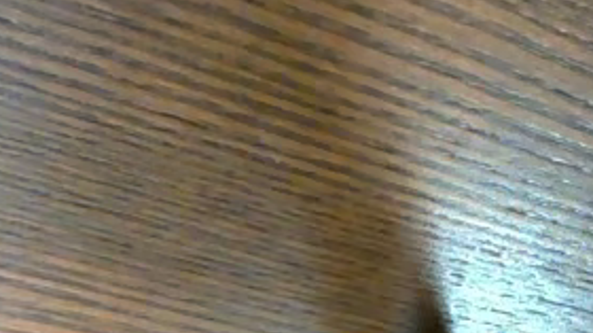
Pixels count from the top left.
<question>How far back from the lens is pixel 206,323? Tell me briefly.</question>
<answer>It's about 0.090 metres away.</answer>
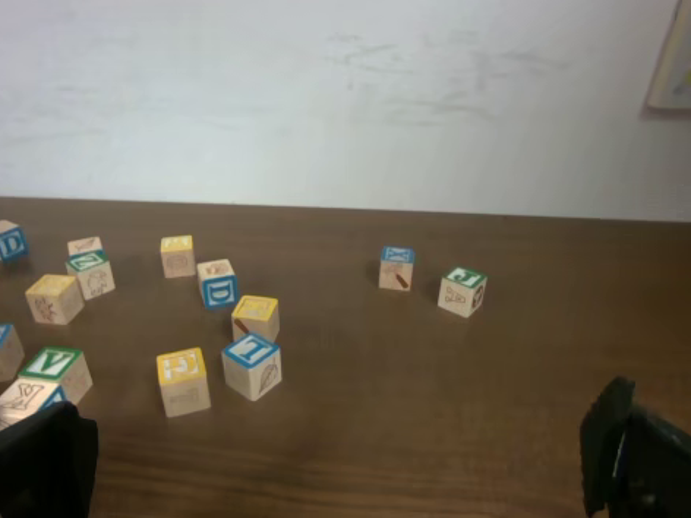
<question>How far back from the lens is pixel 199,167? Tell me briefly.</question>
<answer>It's about 0.617 metres away.</answer>
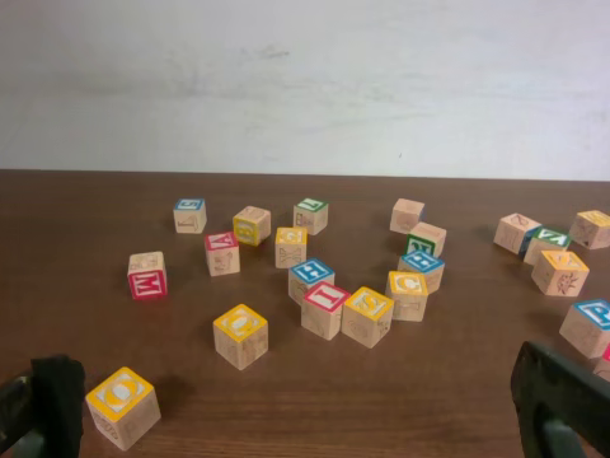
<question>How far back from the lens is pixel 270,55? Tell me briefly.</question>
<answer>It's about 0.548 metres away.</answer>
